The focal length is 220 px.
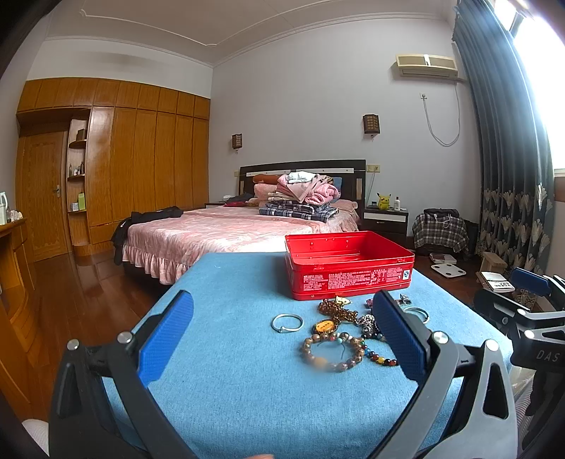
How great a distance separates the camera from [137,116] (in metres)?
2.367

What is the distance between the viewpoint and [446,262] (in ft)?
5.566

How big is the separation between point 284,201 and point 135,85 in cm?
305.9

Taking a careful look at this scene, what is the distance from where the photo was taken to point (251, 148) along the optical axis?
3225 millimetres

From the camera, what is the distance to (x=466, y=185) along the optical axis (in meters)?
1.798

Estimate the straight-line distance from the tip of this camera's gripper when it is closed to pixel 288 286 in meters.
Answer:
0.302

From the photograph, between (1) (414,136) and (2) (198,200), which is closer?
(1) (414,136)

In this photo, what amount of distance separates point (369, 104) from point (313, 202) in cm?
172.2

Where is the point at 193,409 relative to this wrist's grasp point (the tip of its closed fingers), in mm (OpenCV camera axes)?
(-87, 134, 11)

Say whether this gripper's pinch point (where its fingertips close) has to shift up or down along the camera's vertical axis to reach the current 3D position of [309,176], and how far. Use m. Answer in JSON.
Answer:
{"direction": "up", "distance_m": 0.466}

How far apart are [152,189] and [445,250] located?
13.126ft

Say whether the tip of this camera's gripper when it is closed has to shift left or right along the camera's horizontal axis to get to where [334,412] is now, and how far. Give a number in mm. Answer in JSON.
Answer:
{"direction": "right", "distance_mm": 46}

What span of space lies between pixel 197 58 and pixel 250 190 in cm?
288.9

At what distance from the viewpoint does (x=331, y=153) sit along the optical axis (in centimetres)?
261.8

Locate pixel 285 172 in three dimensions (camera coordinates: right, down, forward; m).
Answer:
(0.011, -0.826, 2.956)

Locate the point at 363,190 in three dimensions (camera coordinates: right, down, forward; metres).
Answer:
(0.948, -0.498, 2.447)

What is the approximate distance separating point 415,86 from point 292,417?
3027mm

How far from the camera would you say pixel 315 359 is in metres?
0.223

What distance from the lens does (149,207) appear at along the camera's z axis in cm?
286.8

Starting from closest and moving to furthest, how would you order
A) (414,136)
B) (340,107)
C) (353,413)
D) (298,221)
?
(353,413), (298,221), (414,136), (340,107)

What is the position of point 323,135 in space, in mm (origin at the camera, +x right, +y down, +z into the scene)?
(512, -1267, 2613)

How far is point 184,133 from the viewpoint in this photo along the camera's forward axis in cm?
321.0

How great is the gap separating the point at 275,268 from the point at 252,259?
0.096 m

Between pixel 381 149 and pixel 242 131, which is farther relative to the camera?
pixel 242 131

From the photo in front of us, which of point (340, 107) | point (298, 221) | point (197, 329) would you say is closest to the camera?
point (197, 329)

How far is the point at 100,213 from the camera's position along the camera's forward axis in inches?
85.12
